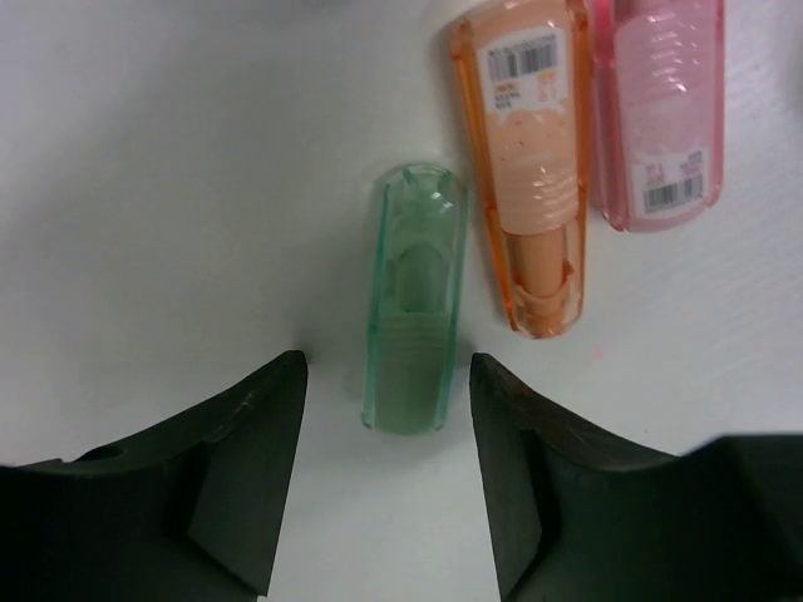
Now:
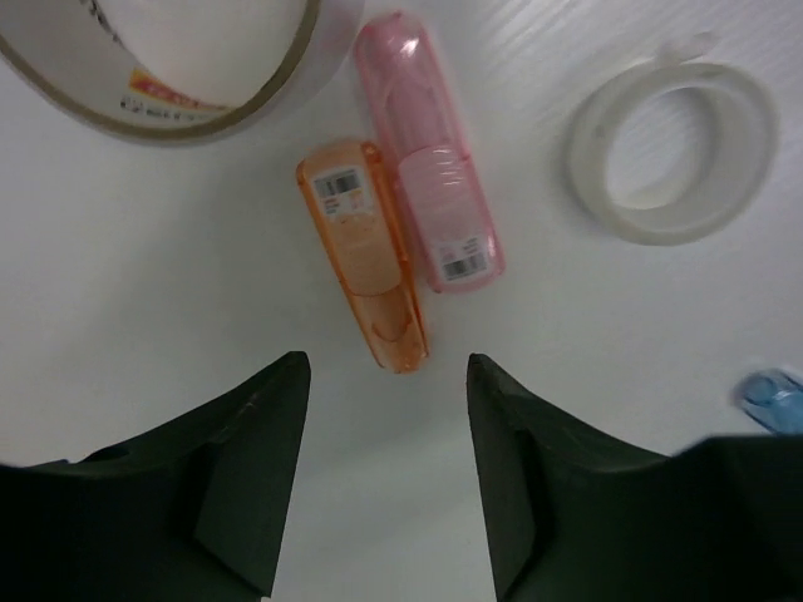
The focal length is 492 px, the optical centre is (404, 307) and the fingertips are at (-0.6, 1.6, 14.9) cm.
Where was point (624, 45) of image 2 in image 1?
out of view
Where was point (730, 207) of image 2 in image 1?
out of view
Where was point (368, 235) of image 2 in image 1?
[550, 144]
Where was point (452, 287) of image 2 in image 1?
[644, 224]
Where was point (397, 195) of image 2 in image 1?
[596, 80]
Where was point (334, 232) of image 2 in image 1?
[499, 139]
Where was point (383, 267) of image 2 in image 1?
[558, 193]
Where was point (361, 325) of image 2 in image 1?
[502, 275]
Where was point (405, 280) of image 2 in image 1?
[580, 212]
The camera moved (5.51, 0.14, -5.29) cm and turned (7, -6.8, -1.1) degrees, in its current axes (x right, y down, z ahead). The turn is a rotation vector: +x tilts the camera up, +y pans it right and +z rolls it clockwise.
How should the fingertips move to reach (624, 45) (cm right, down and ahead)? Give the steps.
In image 1: out of view, so can't triangulate
Depth ≈ 13.6 cm
Right of the camera ≈ 6.2 cm
Down from the camera ≈ -7.4 cm
Offset = (right, down, depth) − fingertips = (6.2, -7.4, 13.6) − (-0.6, 1.6, 14.9) = (6.8, -9.0, -1.3) cm
Between the fingers? no
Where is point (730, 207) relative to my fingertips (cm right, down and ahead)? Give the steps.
In image 1: out of view, so can't triangulate
Depth ≈ 14.1 cm
Right of the camera ≈ 9.5 cm
Down from the camera ≈ -2.9 cm
Offset = (right, down, depth) − fingertips = (9.5, -2.9, 14.1) − (-0.6, 1.6, 14.9) = (10.1, -4.5, -0.8) cm
Between the fingers? no
